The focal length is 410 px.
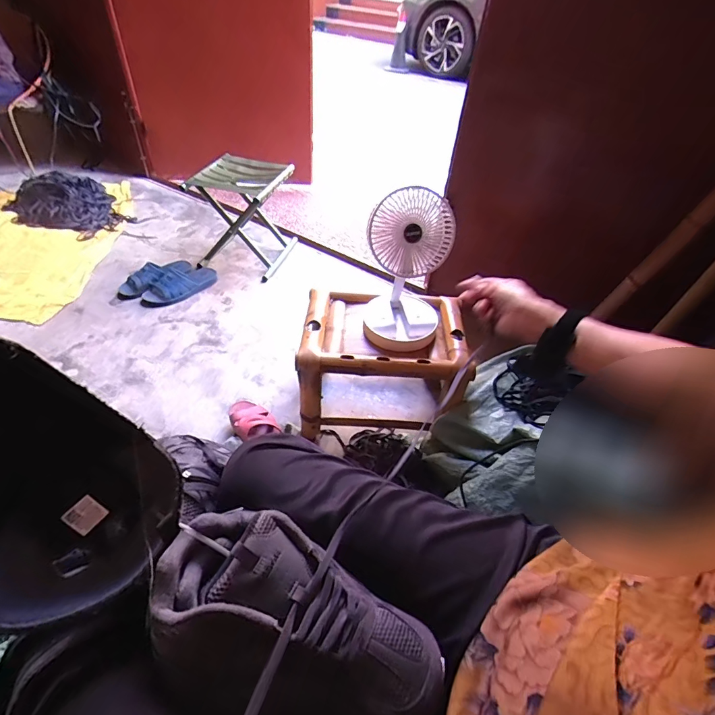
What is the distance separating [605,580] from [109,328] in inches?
51.97

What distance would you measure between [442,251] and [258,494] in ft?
1.87

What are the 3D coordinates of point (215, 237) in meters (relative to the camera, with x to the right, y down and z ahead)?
(-0.562, -0.476, 1.616)

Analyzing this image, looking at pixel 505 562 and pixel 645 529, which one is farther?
pixel 645 529

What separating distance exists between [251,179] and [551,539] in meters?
1.41

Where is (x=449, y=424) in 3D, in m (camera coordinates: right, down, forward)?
(0.195, 0.142, 0.866)

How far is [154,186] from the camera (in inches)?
76.58

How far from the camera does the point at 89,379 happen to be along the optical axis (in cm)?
108.7

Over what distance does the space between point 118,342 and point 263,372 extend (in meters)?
0.43

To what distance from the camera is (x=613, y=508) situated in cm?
69.0

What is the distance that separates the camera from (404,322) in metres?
0.90

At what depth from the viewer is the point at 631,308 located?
94.1 cm

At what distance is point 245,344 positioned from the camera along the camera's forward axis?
1.20 meters

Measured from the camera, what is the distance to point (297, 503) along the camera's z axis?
15.33 inches

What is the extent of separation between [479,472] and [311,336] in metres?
0.43

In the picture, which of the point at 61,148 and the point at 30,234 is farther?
the point at 61,148

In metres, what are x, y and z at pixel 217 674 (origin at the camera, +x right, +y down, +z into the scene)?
(-0.104, 0.237, 0.305)

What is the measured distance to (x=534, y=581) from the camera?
34.5 cm

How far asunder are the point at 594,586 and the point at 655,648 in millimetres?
86

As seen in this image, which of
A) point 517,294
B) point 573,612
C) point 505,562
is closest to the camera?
point 573,612

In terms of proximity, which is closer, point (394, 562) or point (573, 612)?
point (573, 612)

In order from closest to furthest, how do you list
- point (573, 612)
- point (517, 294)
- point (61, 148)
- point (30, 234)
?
1. point (573, 612)
2. point (517, 294)
3. point (30, 234)
4. point (61, 148)

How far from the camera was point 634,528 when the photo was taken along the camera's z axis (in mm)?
681
